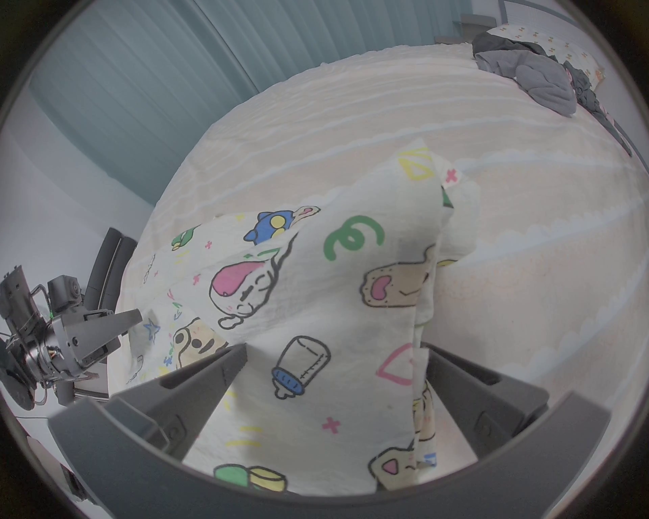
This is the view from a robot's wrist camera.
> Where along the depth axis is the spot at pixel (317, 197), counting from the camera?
Approx. 158 millimetres
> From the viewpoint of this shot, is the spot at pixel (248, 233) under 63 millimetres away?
Nope
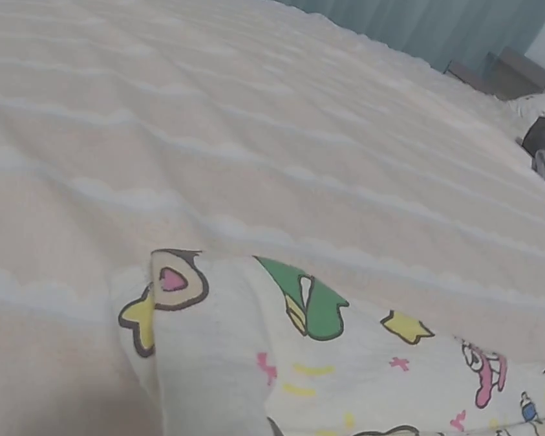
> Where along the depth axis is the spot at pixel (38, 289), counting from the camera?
Approx. 122 millimetres
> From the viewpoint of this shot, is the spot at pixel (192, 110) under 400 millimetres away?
Yep
